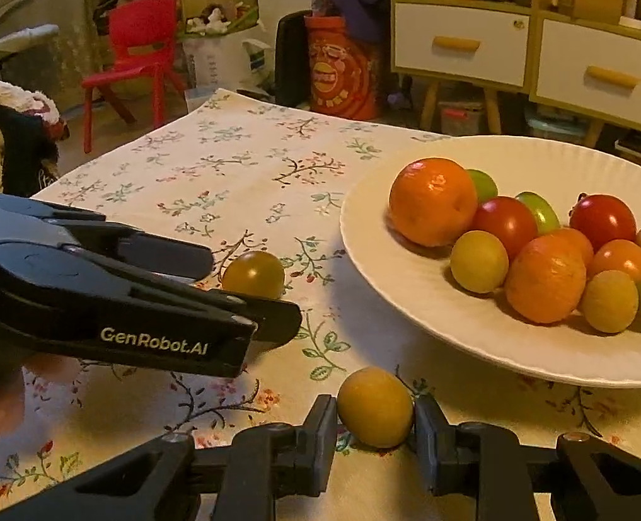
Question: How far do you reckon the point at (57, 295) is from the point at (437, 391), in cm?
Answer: Just about 13.9 cm.

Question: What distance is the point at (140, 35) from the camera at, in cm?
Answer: About 150.7 cm.

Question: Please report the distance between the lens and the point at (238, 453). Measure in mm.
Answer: Around 82 mm.

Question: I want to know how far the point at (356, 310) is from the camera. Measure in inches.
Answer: Roughly 8.7 in from the viewpoint.

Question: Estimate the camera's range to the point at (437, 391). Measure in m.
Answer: 0.175 m or so.

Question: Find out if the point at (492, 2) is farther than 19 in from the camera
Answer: Yep

